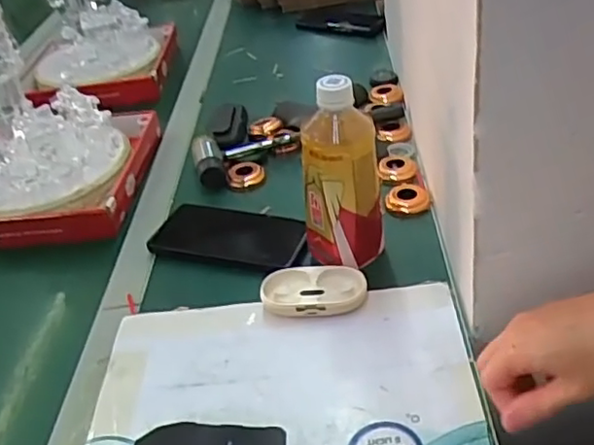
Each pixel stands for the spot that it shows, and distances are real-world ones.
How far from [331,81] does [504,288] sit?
0.727 ft

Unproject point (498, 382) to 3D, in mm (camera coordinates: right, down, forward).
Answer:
(137, 109, 420)

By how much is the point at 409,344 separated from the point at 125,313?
0.911 ft

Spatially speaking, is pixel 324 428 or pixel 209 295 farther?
pixel 209 295

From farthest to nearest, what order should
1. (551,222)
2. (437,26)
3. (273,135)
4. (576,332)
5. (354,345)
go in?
(273,135), (437,26), (354,345), (551,222), (576,332)

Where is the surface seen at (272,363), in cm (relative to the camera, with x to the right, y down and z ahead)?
(-2.0, 11.9, 53.2)

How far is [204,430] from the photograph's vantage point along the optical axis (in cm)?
49.5

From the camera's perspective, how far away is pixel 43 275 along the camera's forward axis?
2.538 feet

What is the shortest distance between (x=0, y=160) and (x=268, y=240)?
0.32 m

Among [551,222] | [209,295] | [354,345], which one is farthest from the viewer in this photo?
[209,295]

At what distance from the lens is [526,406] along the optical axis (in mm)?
408

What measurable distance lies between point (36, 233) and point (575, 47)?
60.0 centimetres

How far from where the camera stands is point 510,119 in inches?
16.20

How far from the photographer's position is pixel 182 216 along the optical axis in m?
0.70

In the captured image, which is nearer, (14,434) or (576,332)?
(576,332)

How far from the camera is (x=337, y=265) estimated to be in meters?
0.60

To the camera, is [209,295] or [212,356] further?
[209,295]

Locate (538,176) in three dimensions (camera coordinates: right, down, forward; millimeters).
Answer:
(172, -33, 439)

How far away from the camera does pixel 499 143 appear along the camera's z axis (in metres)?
0.42

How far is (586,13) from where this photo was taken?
1.207 feet

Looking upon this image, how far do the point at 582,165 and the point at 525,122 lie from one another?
6.1cm

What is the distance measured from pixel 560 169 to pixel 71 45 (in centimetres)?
83.1

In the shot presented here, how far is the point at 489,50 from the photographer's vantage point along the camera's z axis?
38.0cm
